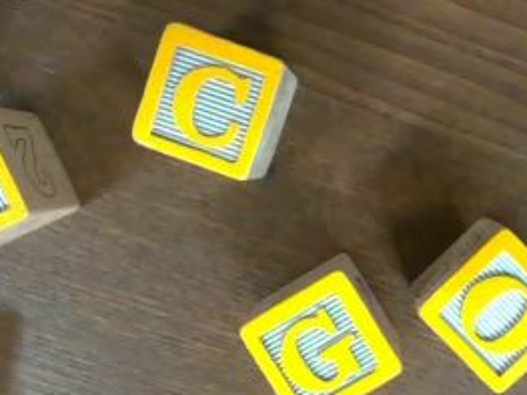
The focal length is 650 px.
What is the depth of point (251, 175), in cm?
16.1
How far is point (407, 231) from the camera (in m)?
0.186
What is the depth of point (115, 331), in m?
0.192
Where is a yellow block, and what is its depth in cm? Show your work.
Location: (205, 63)
Endpoints: (192, 164), (235, 45)
Apparent span = sqrt((235 - 192)**2 + (164 - 45)**2) = 127 px
Physical span ~ 3.0 cm
Distance = focal length * physical span / apparent span = 650 * 3.0 / 127 = 15.4 cm
